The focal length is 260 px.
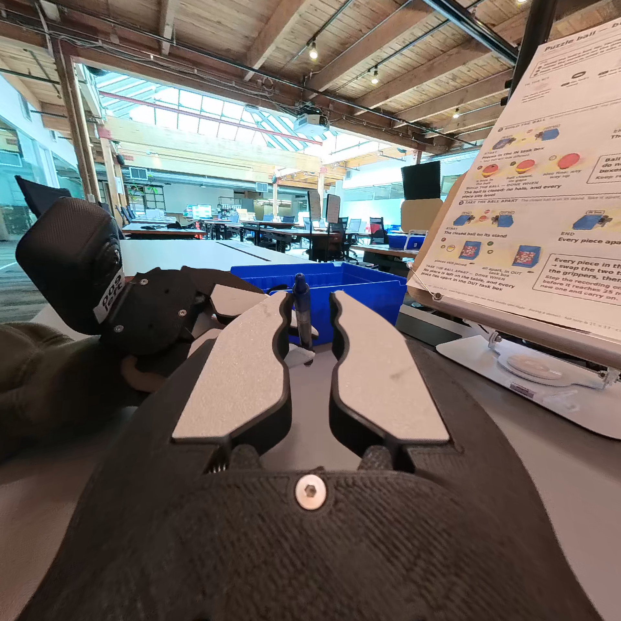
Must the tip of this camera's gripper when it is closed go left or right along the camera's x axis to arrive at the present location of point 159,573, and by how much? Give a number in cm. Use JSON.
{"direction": "left", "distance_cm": 2.4}

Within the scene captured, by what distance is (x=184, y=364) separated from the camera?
84 mm

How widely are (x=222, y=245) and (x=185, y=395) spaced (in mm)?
1482

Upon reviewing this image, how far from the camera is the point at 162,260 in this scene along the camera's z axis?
89.6 centimetres

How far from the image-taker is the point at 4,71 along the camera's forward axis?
388.7 cm

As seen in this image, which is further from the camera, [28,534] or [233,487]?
[28,534]

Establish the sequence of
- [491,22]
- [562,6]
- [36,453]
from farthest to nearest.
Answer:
1. [491,22]
2. [562,6]
3. [36,453]

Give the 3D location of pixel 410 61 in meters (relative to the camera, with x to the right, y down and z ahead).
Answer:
(1.613, -4.029, 4.212)

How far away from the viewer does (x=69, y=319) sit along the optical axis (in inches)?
6.56

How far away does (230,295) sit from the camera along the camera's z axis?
20.9 centimetres

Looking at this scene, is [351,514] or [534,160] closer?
[351,514]

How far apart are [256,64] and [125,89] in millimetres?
2521

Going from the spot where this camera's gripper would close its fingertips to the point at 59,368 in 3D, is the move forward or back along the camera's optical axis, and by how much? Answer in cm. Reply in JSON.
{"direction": "forward", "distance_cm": 7.5}

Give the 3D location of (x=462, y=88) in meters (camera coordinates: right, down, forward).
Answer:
(2.858, -4.194, 4.914)

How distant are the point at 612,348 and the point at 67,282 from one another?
394 mm

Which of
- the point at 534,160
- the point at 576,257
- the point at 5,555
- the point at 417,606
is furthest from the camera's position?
the point at 534,160

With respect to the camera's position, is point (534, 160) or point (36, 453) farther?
point (534, 160)

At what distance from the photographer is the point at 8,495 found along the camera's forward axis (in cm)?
18.3

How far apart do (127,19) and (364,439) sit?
5.834m

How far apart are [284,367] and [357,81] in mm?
6347

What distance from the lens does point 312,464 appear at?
0.722 feet

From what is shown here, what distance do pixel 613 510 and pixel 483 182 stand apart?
0.381 meters

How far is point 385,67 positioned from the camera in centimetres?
440.1

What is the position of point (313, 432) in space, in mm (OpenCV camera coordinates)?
(3, 118, 253)

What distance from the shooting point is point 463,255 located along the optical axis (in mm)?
361

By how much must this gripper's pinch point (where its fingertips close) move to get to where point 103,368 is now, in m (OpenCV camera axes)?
(-0.182, 0.059, 0.084)

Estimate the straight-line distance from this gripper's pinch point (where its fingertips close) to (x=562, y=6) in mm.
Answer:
5190
